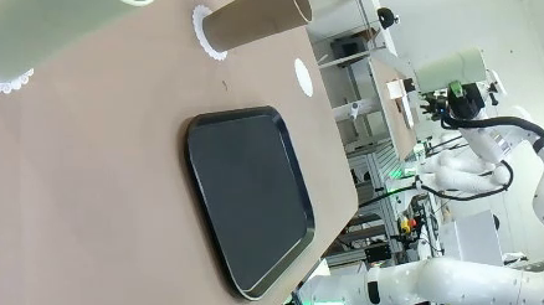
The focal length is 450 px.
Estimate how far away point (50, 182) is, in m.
0.350
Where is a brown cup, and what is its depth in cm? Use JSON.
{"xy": [275, 9], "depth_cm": 59.9}
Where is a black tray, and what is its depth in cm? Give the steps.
Location: (253, 196)
Opposite edges: (226, 112), (279, 276)
Apparent size = sqrt((279 - 226)^2 + (276 - 112)^2) = 172 px
Real size ≈ 26.1 cm
Distance from the camera = focal length * real size / apparent size = 450 * 26.1 / 172 = 68.3 cm
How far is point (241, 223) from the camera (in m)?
0.634
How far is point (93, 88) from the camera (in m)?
0.420
